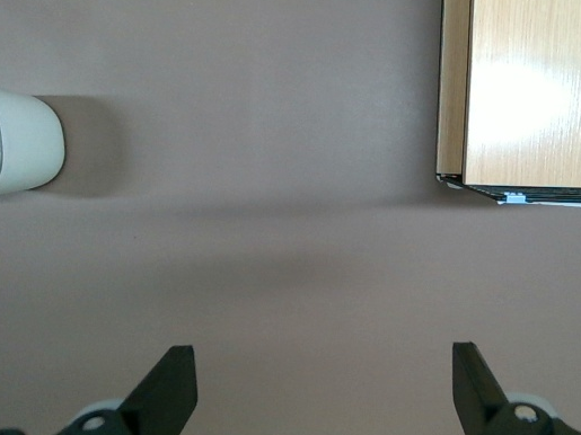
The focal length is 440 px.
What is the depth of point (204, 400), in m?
0.630
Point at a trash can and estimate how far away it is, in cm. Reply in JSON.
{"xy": [23, 141], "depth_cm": 50.3}
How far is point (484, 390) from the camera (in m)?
0.107
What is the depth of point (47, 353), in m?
0.621
